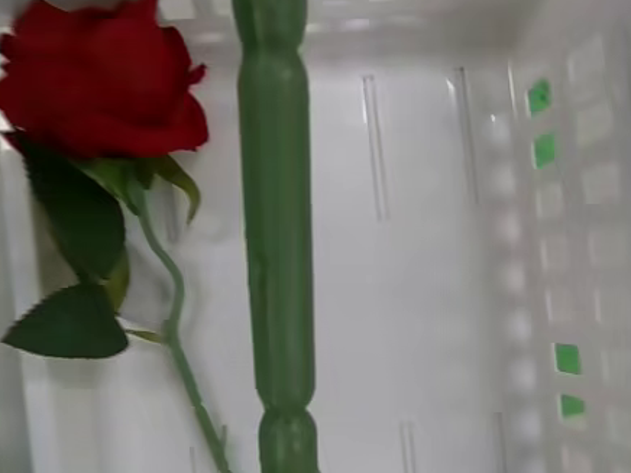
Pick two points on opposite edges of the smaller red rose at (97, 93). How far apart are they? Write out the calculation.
Actual span ≈ 6.0 cm
Opposite edges: (93, 7), (101, 156)
Span in pixels = √((101 − 93)² + (156 − 7)²) = 149 px
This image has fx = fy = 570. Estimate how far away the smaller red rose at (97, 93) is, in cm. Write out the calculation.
Distance = focal length × actual span ÷ span in pixels = 570 × 6.0 ÷ 149 = 23.0 cm
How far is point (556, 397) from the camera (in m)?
0.279
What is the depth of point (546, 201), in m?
0.272
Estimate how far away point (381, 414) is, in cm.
28.6
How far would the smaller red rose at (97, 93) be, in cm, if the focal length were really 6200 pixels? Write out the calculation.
Distance = focal length × actual span ÷ span in pixels = 6200 × 6.0 ÷ 149 = 249.7 cm
